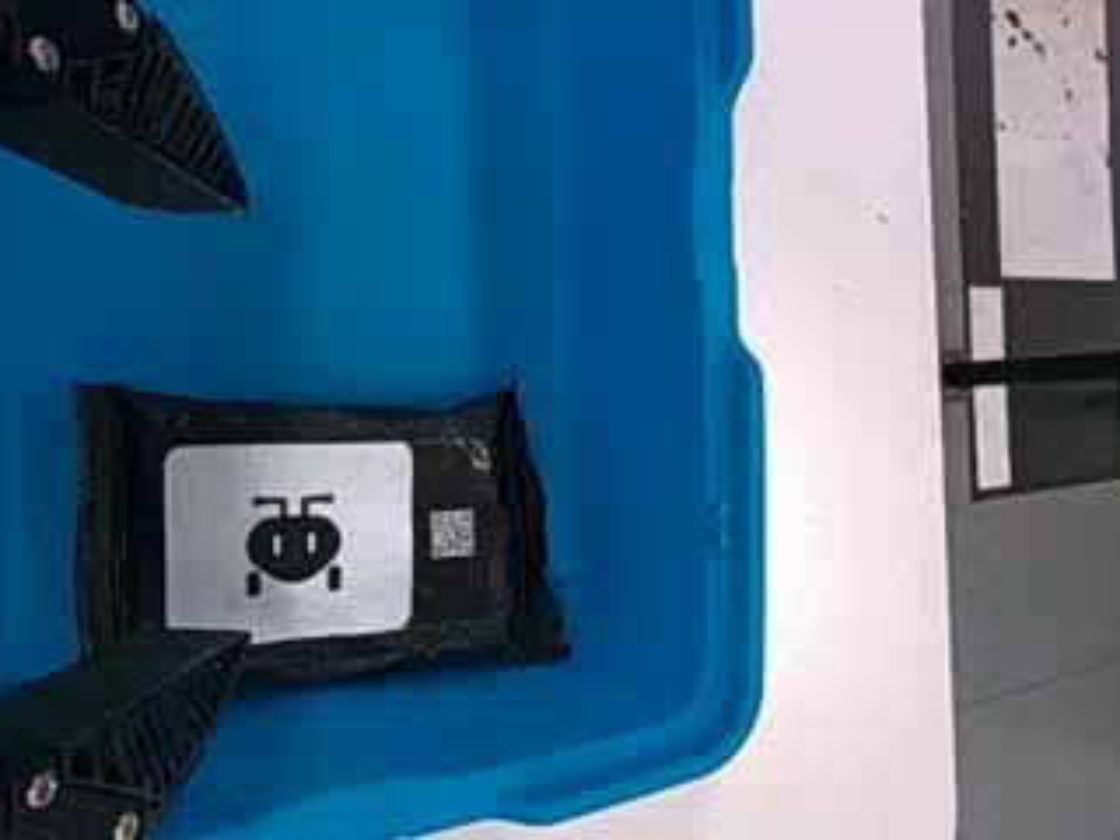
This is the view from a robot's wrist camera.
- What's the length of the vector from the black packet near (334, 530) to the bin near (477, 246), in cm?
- Approximately 10.7cm
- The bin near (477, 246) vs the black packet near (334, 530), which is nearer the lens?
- The black packet
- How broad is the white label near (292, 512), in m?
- Approximately 0.067m
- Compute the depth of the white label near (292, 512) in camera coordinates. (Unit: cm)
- Approximately 21.9cm
